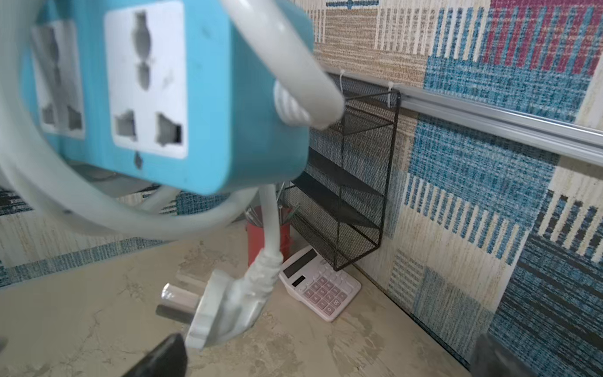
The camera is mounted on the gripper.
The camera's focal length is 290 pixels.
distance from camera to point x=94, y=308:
567 millimetres.
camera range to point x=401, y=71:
500 millimetres.
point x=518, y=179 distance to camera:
375 millimetres.
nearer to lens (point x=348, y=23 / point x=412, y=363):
Point x=412, y=363.
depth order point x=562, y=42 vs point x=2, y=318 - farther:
Point x=2, y=318.
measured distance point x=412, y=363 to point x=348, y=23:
599 millimetres.
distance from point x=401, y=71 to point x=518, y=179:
250 millimetres.
